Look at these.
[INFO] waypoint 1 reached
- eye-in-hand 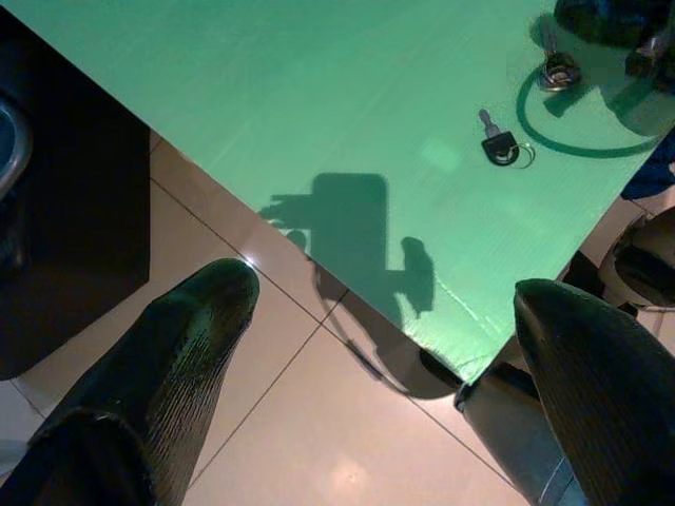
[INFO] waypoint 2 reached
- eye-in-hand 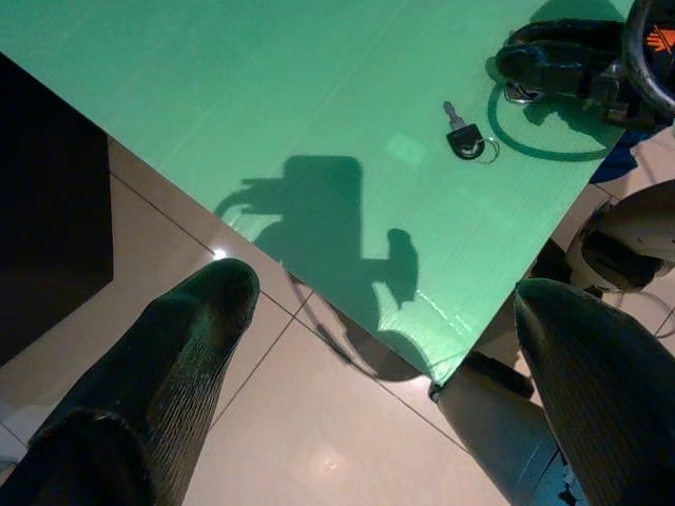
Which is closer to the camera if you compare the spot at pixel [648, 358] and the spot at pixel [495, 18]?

the spot at pixel [648, 358]

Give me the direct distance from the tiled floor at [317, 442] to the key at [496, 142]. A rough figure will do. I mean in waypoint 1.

676 millimeters

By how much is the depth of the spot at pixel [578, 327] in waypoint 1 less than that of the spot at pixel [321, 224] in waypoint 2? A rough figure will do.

184 millimeters

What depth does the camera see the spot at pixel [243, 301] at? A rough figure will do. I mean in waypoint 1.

95 millimeters

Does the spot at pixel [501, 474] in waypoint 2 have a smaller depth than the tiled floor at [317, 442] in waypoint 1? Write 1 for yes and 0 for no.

1

